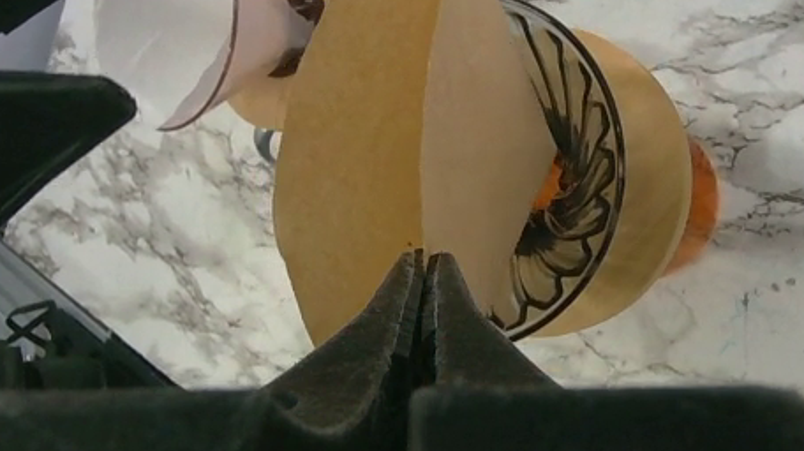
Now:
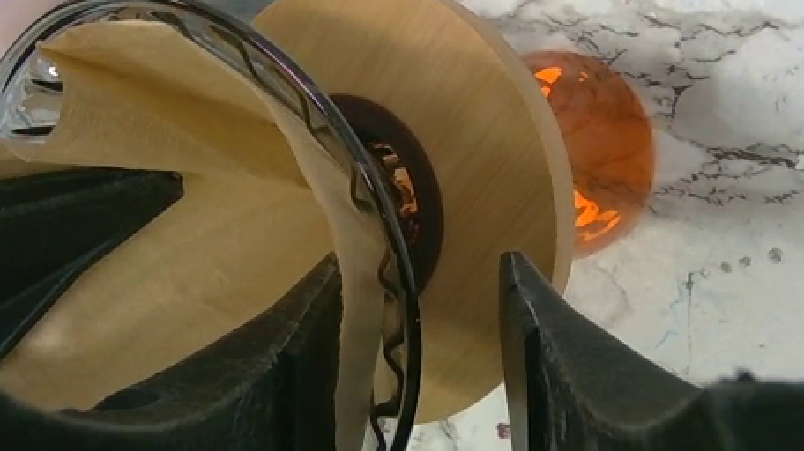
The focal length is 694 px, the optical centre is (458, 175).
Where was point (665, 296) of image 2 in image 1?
[726, 313]
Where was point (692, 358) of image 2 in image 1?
[748, 364]
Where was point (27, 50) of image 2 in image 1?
moved
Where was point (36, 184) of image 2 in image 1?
moved
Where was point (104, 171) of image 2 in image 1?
moved
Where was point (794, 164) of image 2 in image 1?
out of view
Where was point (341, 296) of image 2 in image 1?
on the gripper
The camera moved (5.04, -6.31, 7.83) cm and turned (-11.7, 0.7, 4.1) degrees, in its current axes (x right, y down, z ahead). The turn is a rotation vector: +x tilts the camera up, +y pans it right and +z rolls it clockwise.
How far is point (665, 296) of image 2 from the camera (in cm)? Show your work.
In image 1: (726, 313)
Lens distortion: small
With the camera's turn undone = (726, 313) rotated by (11.7, -0.7, -4.1) degrees = (716, 151)
Parallax in y = 151 - 296 = -145 px
Pixels from centre = 151 - 175 = -24 px
Depth = (focal length * move down - pixels from centre * move ahead) / parallax = (694 * (-6.31) - (-24) * 7.83) / (-145) = (-4379.14 - (-187.92)) / (-145) = -4191.22 / (-145) = 28.9 cm
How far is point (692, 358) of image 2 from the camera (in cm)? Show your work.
In image 1: (748, 364)
Lens distortion: small
With the camera's turn undone = (748, 364) rotated by (11.7, -0.7, -4.1) degrees = (737, 198)
Parallax in y = 198 - 358 = -160 px
Pixels from centre = 198 - 175 = 23 px
Depth = (focal length * move down - pixels from centre * move ahead) / parallax = (694 * (-6.31) - 23 * 7.83) / (-160) = (-4379.14 - 180.09) / (-160) = -4559.23 / (-160) = 28.5 cm
